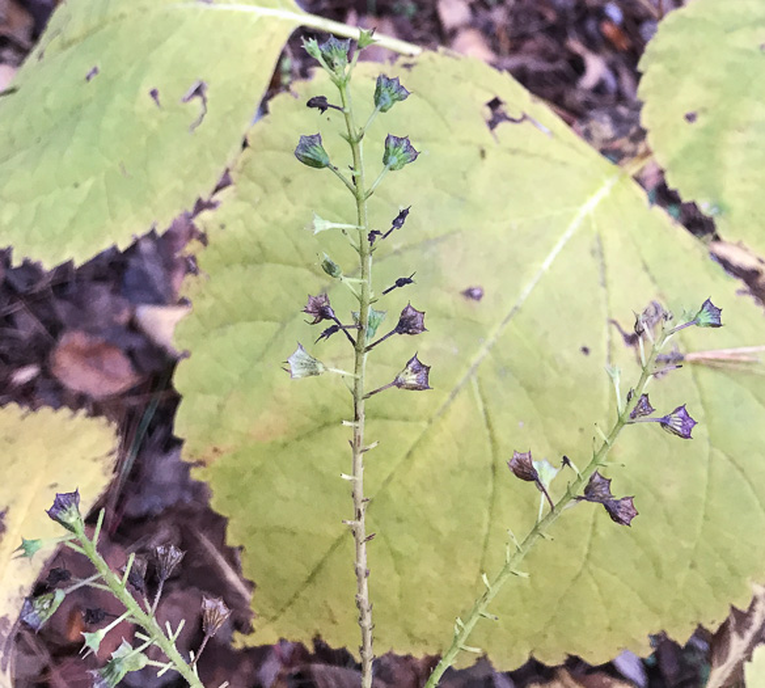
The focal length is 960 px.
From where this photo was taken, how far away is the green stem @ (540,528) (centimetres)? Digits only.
22.7
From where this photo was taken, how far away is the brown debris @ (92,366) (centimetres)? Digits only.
40.6
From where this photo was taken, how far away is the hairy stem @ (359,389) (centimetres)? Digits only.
22.6
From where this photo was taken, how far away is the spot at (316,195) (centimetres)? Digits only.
31.3
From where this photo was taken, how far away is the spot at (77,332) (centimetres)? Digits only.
41.3
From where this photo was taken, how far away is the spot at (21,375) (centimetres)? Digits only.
39.9
